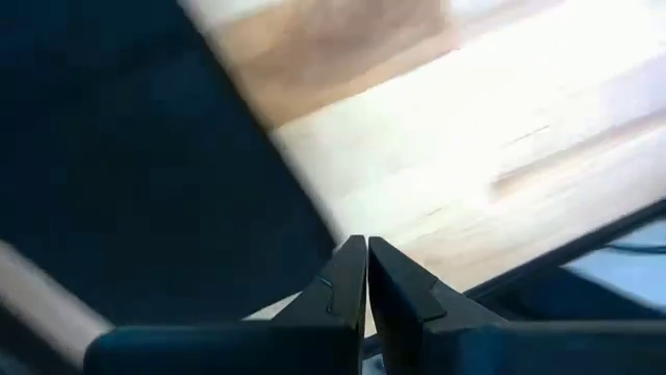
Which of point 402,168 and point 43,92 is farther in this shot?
point 402,168

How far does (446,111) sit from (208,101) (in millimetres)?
113

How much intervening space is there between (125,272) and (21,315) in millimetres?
53

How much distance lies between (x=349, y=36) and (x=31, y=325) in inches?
8.09

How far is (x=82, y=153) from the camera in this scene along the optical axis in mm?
137

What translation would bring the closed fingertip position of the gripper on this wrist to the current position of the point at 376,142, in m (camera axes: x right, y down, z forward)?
(0.010, -0.043, 0.058)

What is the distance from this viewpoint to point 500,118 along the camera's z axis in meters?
0.179

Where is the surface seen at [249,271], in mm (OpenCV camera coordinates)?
(-47, 43, 181)

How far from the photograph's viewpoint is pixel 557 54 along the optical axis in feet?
0.558

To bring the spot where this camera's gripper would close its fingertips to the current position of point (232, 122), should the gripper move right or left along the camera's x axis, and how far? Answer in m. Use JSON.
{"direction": "left", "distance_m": 0.055}

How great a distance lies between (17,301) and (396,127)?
0.200 metres

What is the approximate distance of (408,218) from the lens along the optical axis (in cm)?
19.3

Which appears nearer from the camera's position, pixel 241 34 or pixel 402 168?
pixel 241 34

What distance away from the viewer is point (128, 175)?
0.474ft

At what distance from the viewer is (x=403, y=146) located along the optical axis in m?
0.172

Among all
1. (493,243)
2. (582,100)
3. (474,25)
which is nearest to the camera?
(474,25)

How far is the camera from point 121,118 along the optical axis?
13.4cm

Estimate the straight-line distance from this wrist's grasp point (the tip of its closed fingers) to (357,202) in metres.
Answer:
0.072

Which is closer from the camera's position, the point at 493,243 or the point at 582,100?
the point at 582,100

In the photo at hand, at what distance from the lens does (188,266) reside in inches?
6.71

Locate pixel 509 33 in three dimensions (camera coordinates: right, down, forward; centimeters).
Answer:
(8.3, -7.5, 15.9)

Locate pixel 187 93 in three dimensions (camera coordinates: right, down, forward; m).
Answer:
(-0.060, -0.040, 0.137)

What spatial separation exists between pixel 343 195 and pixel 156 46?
105mm

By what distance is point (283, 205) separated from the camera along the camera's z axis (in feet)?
0.558

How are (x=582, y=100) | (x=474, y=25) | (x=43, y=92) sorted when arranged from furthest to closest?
1. (x=582, y=100)
2. (x=474, y=25)
3. (x=43, y=92)

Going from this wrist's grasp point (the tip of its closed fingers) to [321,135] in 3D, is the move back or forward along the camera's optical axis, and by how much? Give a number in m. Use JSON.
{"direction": "forward", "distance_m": 0.049}

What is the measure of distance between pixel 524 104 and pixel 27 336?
28.0 centimetres
